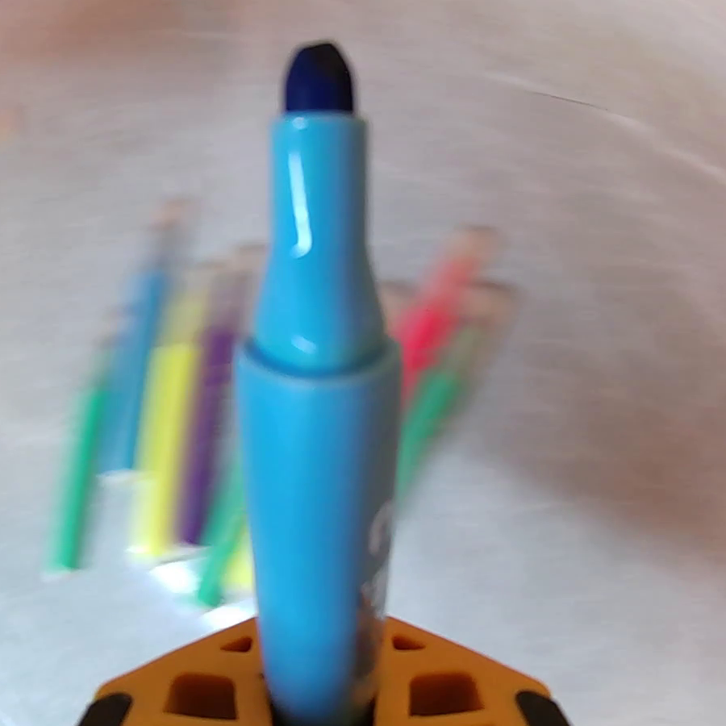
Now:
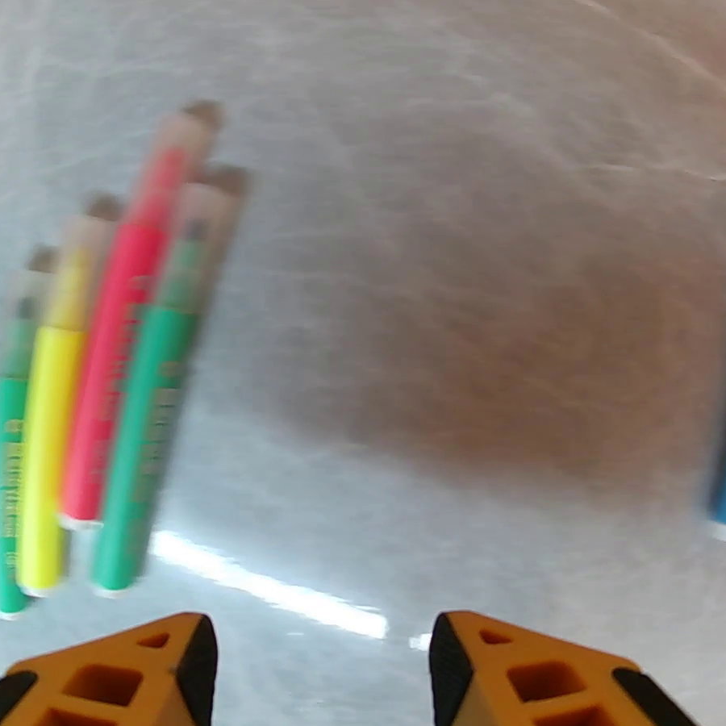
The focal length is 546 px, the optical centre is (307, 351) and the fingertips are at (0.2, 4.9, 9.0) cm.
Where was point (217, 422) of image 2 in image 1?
[463, 472]
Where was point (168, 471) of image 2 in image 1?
[411, 505]
